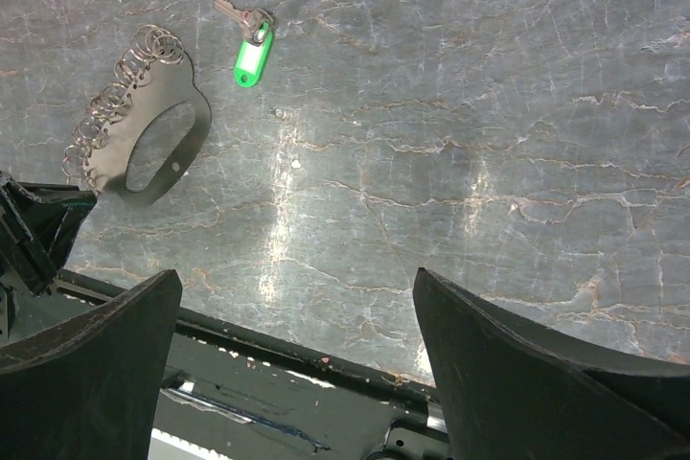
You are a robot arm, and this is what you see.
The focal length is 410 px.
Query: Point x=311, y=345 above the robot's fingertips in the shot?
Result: no
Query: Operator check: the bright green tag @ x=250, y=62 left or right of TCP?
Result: left
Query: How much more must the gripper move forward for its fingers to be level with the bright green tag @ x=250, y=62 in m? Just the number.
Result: 0.213
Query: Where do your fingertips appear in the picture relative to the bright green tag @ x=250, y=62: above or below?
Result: below
